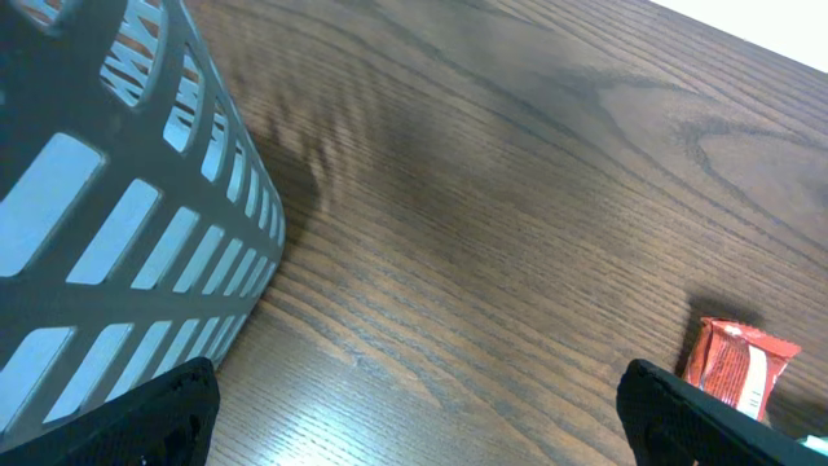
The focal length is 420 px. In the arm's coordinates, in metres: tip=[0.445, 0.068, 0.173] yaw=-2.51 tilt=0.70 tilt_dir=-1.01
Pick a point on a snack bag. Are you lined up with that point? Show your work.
Snack bag: at (740, 357)
Going straight down, the gripper lands at: (398, 354)
Error right in the picture ~ 0.200 m
Error up in the picture ~ 0.000 m
Picture right, in the arm's axes = (cos(yaw), sin(yaw)) = (cos(-2.51), sin(-2.51)) = (-0.807, -0.590)
Picture up, in the arm's axes = (-sin(yaw), cos(yaw)) = (0.590, -0.807)
Move = error right * picture right + error up * picture up = 0.200 * (-0.807, -0.590) + 0.000 * (0.590, -0.807) = (-0.161, -0.118) m
New position = tip + move = (0.445, 0.068) + (-0.161, -0.118) = (0.284, -0.050) m
Length of the move = sqrt((-0.161)**2 + (-0.118)**2) = 0.200 m
Lined up (within 0.02 m)? 0.200 >= 0.02, so no
